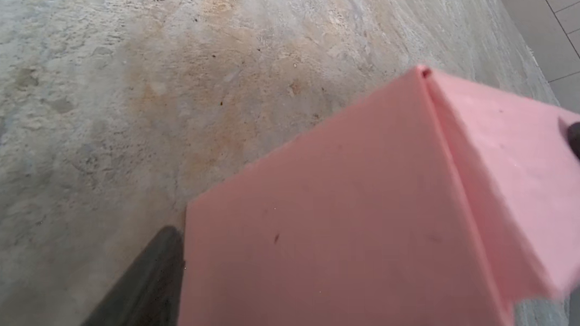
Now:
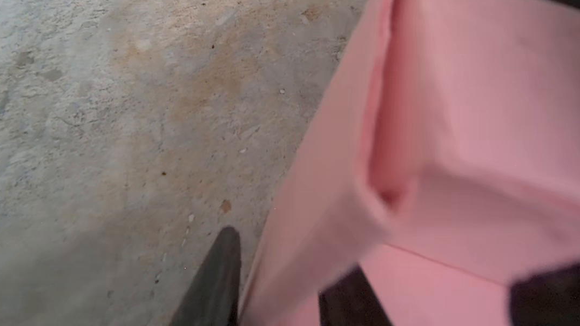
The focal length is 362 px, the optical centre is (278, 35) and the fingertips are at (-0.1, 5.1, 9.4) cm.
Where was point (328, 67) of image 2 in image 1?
[306, 141]
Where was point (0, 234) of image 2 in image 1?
out of view
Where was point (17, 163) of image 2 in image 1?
[17, 215]
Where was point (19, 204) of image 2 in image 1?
[20, 268]
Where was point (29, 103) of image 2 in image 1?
[33, 138]
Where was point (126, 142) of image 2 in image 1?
[141, 198]
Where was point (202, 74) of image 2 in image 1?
[212, 131]
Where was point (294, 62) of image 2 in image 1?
[283, 132]
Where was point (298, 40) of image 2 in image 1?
[287, 111]
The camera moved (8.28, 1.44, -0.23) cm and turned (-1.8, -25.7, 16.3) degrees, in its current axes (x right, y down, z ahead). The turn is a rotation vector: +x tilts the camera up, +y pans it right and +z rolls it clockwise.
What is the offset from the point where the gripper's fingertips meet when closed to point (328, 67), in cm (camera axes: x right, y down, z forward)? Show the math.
In image 1: (306, 141)
Lens distortion: small
Corrected for the turn = (306, 141) rotated by (1.8, 25.7, -16.3) degrees = (519, 106)
Shift in x = 519 - 328 = 191 px
Pixels from centre = 519 - 278 = 241 px
Depth = (focal length · move right - pixels from centre · move ahead) / shift = (362 · 8.28 - 241 · (-0.23)) / 191 = (2997.36 - (-55.43)) / 191 = 3052.79 / 191 = 16.0 cm
Right of the camera = (x - centre x) · depth / focal length = (328 - 278) · 16.0 / 362 = 2.2 cm
Down from the camera = (y - centre y) · depth / focal length = (67 - 35) · 16.0 / 362 = 1.4 cm
From the fingertips = (right, down, depth) - fingertips = (2.2, 1.4, 16.0) - (-0.1, 5.1, 9.4) = (2.3, -3.7, 6.6) cm
If I closed now, would that point be between the fingertips? no
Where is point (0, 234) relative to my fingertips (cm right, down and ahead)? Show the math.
In image 1: out of view, so can't triangulate
Estimated depth ≈ 11.5 cm
Right of the camera ≈ -8.8 cm
Down from the camera ≈ 5.9 cm
From the fingertips = (right, down, depth) - fingertips = (-8.8, 5.9, 11.5) - (-0.1, 5.1, 9.4) = (-8.7, 0.8, 2.1) cm
If I closed now, would that point be between the fingertips? no
